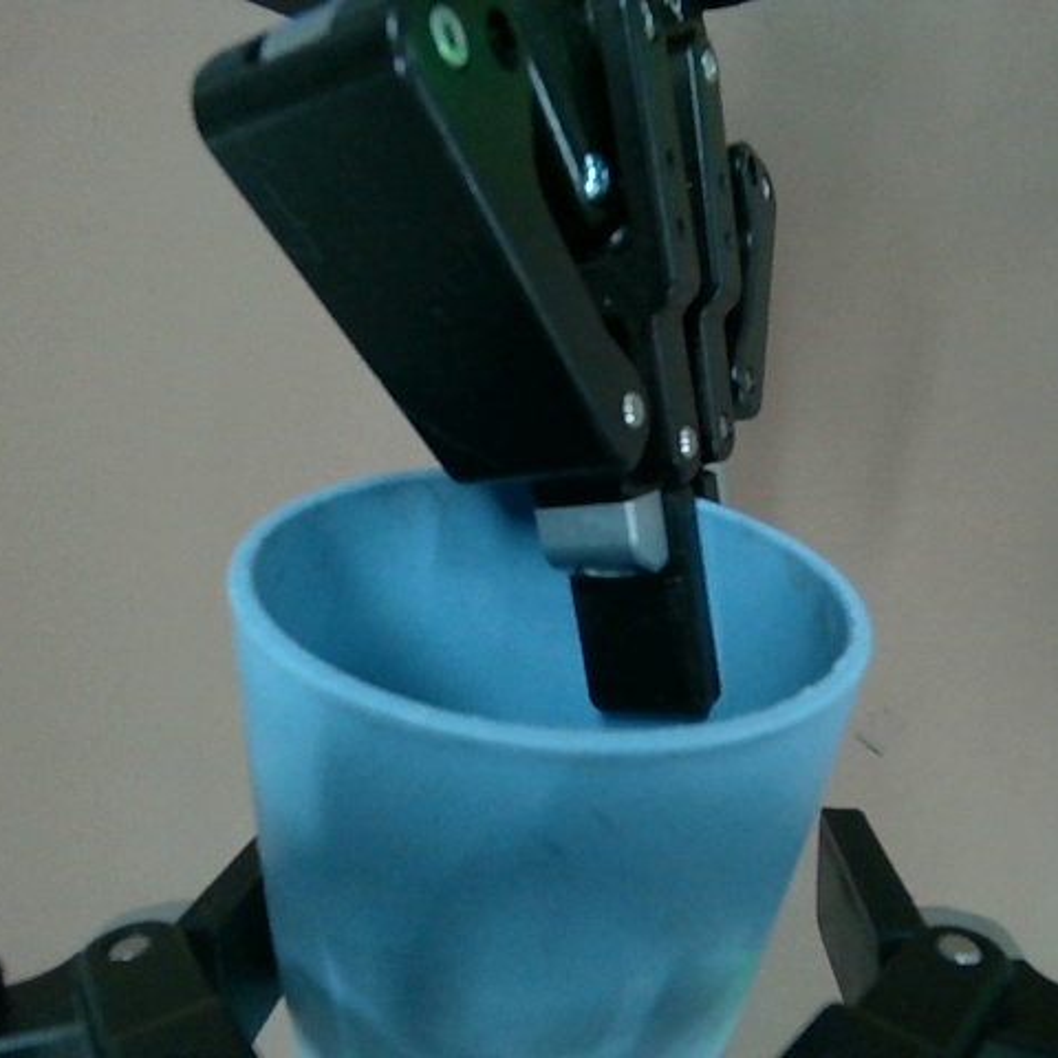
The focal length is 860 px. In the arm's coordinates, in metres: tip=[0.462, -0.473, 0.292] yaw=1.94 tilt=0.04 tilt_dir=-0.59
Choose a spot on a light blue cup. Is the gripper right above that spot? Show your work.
Light blue cup: pixel (510, 871)
Where the gripper would land: (625, 594)
Offset right in the image ≈ 0.001 m
Offset up in the image ≈ 0.034 m (measured in the arm's xy plane; from this camera angle, the point appears below the landing spot)
Image right, in the arm's axes = (cos(yaw), sin(yaw)) = (cos(1.94), sin(1.94)) = (-0.361, 0.933)
Image up, in the arm's axes = (-sin(yaw), cos(yaw)) = (-0.933, -0.361)
Move = offset right · image right + offset up · image up = 0.001 · (-0.361, 0.933) + 0.034 · (-0.933, -0.361) = (-0.032, -0.011) m
Goal = tip + move = (0.462, -0.473) + (-0.032, -0.011) = (0.430, -0.484) m
Distance to move = √((-0.032)² + (-0.011)²) = 0.034 m
Lined up (within 0.02 m)? 0.034 ≥ 0.02, so no
